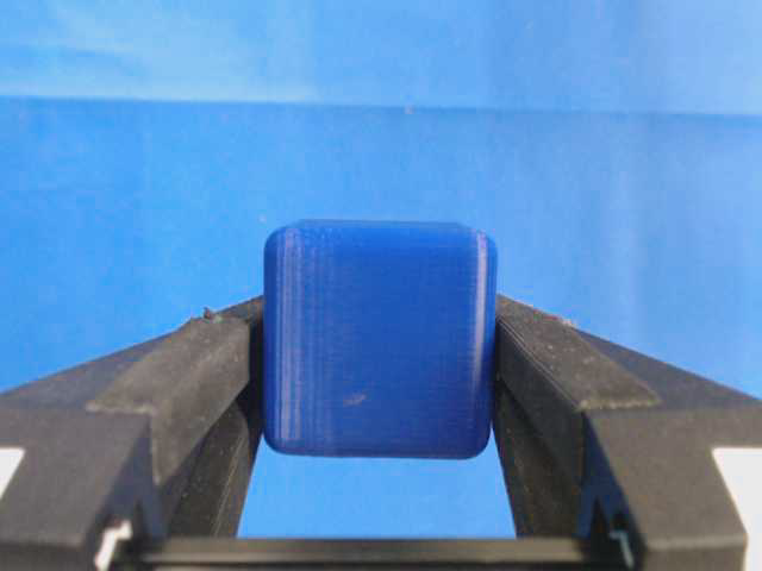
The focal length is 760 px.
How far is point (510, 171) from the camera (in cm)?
30.1
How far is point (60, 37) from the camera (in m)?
0.29
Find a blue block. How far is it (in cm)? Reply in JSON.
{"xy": [379, 355], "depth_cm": 12.8}
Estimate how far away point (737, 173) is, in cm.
30.4
